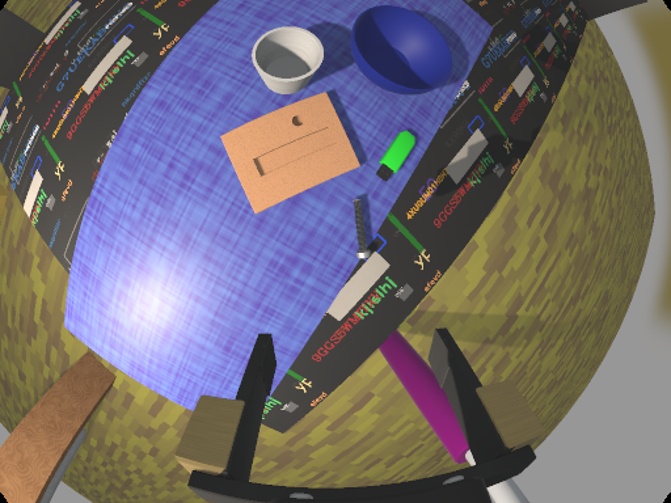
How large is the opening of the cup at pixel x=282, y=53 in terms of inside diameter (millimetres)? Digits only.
51
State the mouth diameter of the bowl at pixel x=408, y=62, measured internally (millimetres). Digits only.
92
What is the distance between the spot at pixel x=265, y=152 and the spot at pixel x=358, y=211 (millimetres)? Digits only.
94
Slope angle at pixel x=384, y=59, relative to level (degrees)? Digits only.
0
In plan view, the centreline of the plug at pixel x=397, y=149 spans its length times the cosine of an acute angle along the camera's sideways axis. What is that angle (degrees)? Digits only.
56
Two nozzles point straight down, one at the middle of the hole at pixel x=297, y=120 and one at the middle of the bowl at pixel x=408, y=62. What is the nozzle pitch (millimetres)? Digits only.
112
